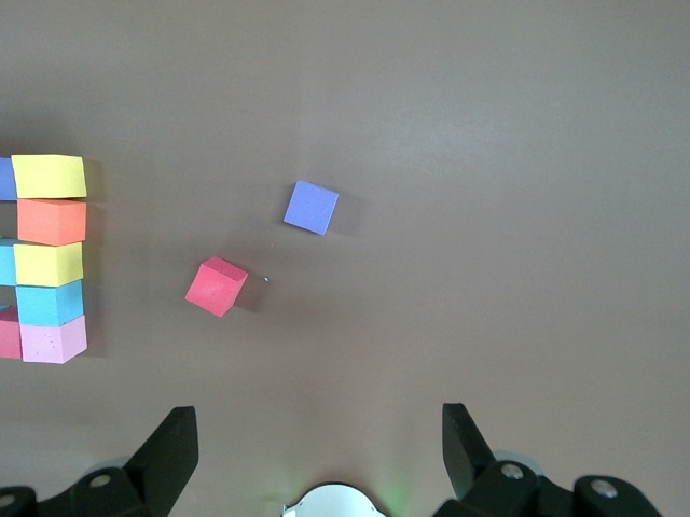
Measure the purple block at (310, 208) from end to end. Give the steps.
Real size ≈ 6.1 cm
Opposite edges: (304, 229), (318, 187)
Size in pixels = √((318 − 304)² + (229 − 187)²) = 44 px
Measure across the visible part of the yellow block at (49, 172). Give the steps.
Real size ≈ 5.8 cm
Opposite edges: (49, 155), (49, 197)
Size in pixels = 197 − 155 = 42 px
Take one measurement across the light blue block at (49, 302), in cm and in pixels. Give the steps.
Real size ≈ 5.9 cm
Opposite edges: (48, 287), (52, 326)
Size in pixels = √((52 − 48)² + (326 − 287)²) = 39 px
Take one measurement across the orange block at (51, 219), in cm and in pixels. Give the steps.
Real size ≈ 6.6 cm
Opposite edges: (51, 199), (51, 245)
Size in pixels = 245 − 199 = 46 px
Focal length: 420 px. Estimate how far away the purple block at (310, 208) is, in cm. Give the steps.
Distance = focal length × real size / size in pixels = 420 × 6.1 / 44 = 58.2 cm
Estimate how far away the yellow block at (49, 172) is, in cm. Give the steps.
Distance = focal length × real size / size in pixels = 420 × 5.8 / 42 = 58.0 cm
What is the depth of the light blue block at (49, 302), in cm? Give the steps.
Distance = focal length × real size / size in pixels = 420 × 5.9 / 39 = 63.5 cm
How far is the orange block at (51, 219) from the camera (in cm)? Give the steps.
Distance = focal length × real size / size in pixels = 420 × 6.6 / 46 = 60.3 cm
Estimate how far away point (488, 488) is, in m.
0.098
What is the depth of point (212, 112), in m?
0.615
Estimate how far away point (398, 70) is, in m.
0.598
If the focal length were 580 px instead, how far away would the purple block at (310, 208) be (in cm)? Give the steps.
Distance = focal length × real size / size in pixels = 580 × 6.1 / 44 = 80.4 cm
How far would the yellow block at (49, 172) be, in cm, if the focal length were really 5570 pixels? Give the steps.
Distance = focal length × real size / size in pixels = 5570 × 5.8 / 42 = 769.2 cm
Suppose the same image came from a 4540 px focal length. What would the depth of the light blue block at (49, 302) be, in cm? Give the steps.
Distance = focal length × real size / size in pixels = 4540 × 5.9 / 39 = 686.8 cm
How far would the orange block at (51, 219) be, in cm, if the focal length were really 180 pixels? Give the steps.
Distance = focal length × real size / size in pixels = 180 × 6.6 / 46 = 25.8 cm
